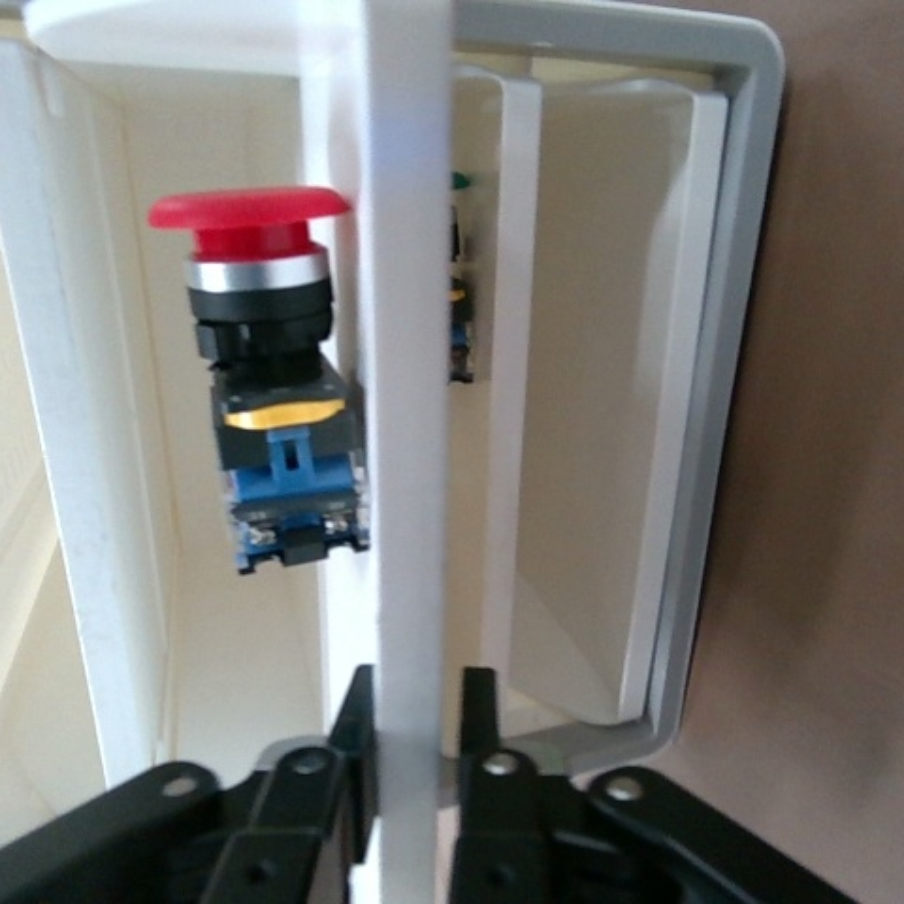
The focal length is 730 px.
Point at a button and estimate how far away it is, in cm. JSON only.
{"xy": [258, 377], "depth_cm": 15.3}
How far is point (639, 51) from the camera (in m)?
0.213
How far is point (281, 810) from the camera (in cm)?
10.6
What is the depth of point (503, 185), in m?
0.220
